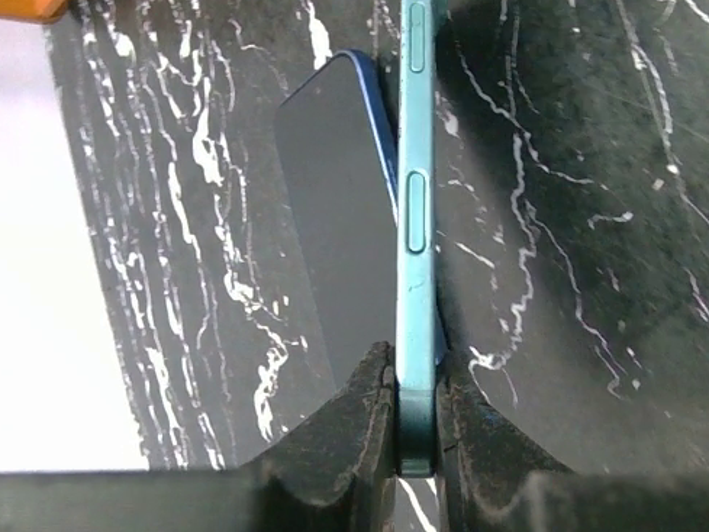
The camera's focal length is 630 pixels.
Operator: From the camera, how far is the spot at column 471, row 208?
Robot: About 20.8 cm
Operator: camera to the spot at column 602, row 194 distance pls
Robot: About 16.7 cm
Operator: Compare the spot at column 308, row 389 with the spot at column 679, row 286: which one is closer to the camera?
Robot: The spot at column 679, row 286
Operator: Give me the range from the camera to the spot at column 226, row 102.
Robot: About 33.9 cm
